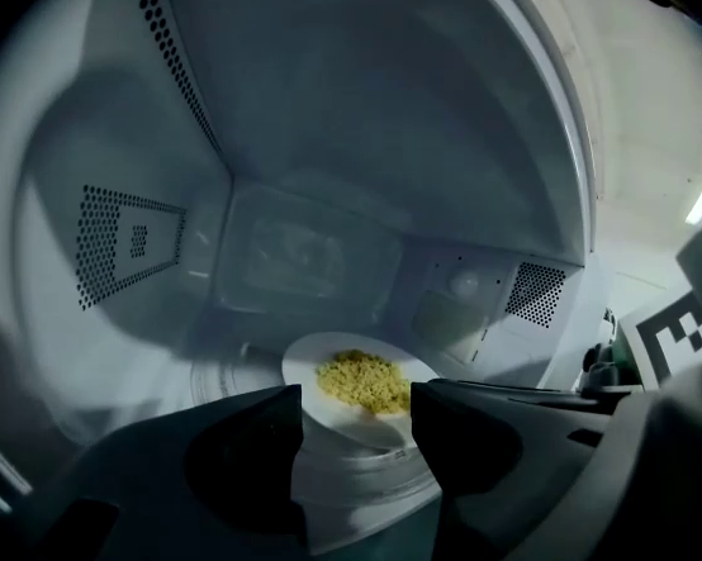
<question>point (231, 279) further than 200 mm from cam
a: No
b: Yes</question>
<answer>b</answer>
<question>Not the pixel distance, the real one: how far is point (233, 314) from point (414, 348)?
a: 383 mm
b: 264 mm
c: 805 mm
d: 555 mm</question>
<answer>b</answer>
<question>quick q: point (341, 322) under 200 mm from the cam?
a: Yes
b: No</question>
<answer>b</answer>
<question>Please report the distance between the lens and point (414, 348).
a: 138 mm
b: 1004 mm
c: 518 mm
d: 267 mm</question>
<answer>d</answer>
